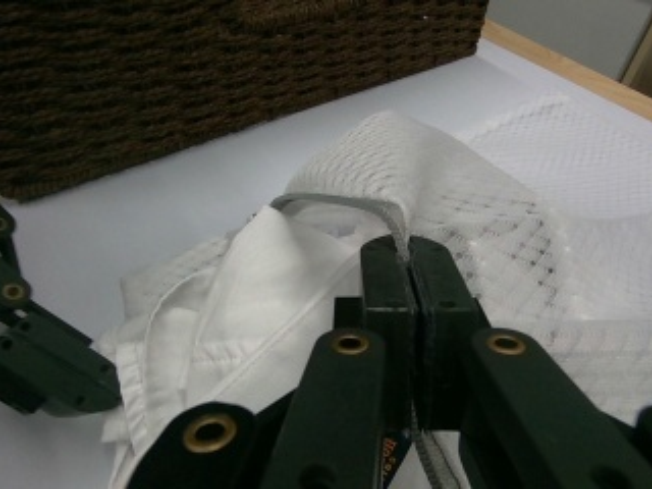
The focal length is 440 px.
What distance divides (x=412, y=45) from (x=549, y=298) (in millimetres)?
233

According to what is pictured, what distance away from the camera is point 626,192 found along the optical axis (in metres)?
0.265

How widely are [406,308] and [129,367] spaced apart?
113 mm

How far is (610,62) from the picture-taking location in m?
1.198

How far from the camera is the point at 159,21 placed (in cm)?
23.4

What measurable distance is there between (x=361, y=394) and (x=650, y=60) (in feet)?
5.073

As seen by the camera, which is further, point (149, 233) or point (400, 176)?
point (149, 233)

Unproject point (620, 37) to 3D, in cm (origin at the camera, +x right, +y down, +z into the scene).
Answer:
(81.1, -57.1, 114.8)

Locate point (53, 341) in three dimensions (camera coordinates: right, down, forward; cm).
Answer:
(-8.9, 3.2, 15.3)

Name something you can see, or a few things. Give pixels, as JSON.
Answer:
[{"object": "white mesh laundry bag", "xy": [583, 253]}]

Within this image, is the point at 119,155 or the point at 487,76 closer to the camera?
the point at 119,155

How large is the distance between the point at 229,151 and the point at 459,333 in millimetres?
242

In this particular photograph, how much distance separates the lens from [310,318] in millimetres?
116

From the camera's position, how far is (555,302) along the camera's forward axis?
200 mm

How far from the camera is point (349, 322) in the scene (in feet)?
0.289

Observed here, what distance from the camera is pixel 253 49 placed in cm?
27.3

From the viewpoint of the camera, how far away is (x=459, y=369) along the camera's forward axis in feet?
0.251

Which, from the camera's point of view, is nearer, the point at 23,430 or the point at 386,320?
the point at 386,320
